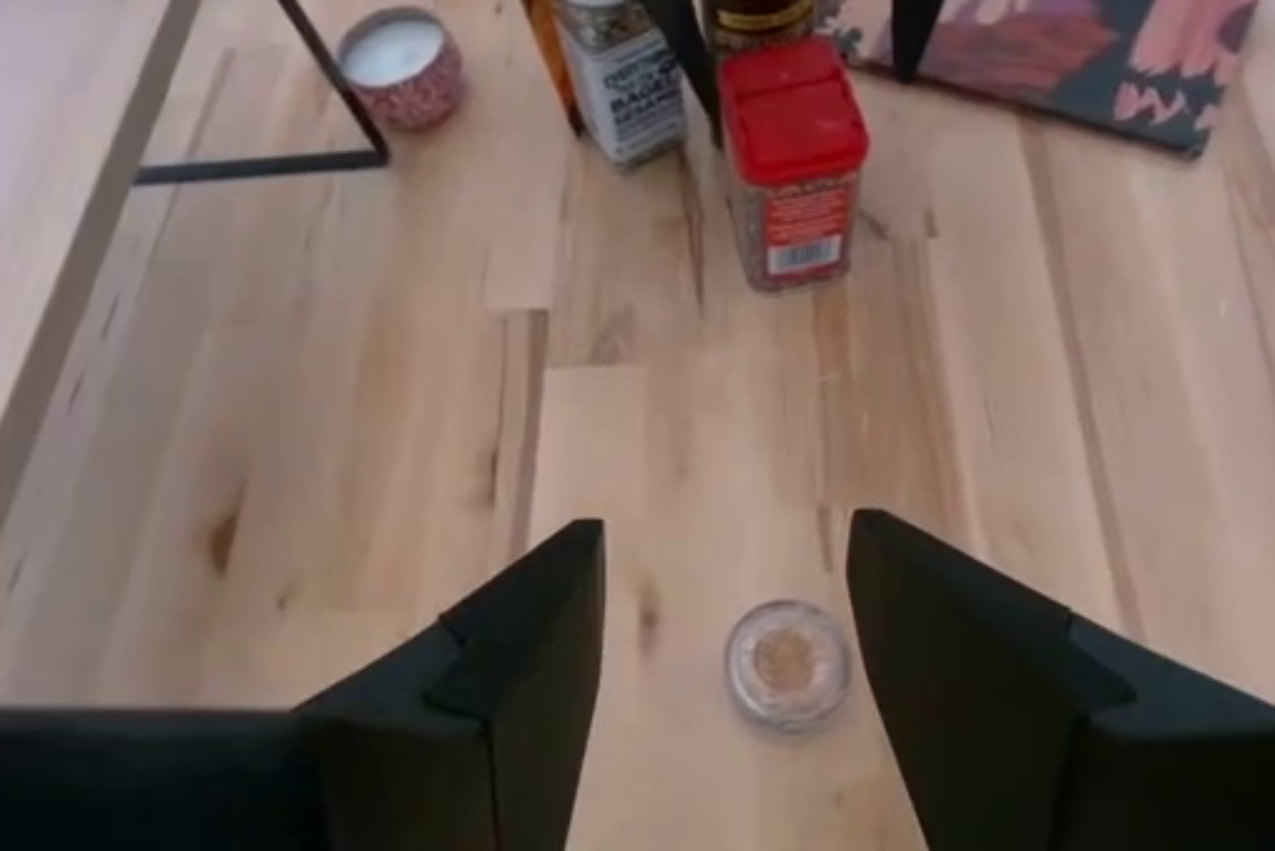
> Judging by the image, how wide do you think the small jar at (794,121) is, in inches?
1.9 inches
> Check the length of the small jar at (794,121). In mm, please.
95 millimeters
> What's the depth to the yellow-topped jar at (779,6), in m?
0.318 meters
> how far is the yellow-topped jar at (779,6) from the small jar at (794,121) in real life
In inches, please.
2.2 inches
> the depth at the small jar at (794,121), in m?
0.301 meters
